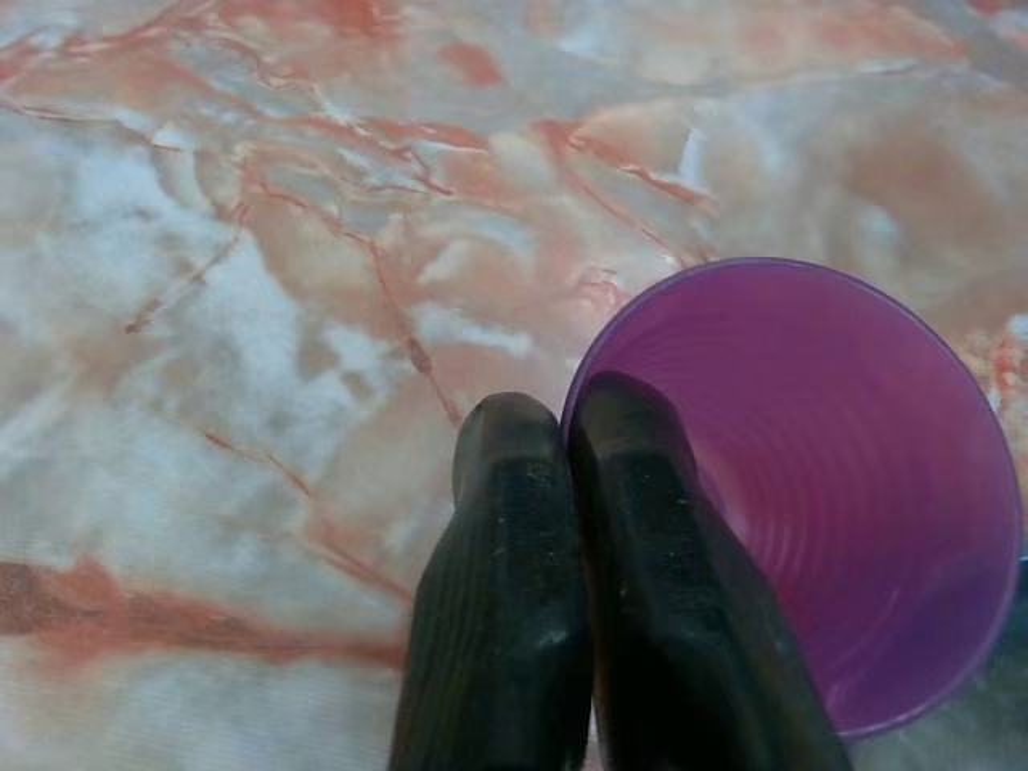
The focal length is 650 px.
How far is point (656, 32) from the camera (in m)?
0.282
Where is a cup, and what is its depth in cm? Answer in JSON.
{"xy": [847, 440], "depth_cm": 13.0}
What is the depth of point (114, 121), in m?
0.222
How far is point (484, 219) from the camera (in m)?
0.226
